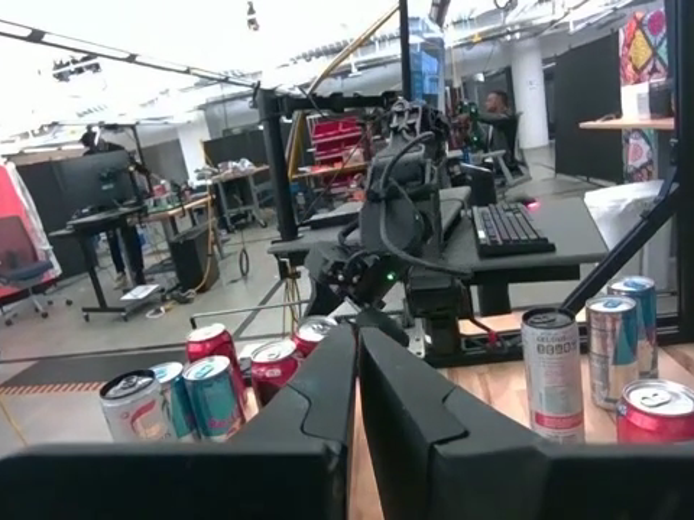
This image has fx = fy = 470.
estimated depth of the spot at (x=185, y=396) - 0.5 m
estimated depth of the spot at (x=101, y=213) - 4.0 m
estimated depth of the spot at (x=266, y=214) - 6.3 m
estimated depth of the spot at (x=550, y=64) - 5.2 m
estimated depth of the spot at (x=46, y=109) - 5.0 m
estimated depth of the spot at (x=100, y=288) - 4.1 m
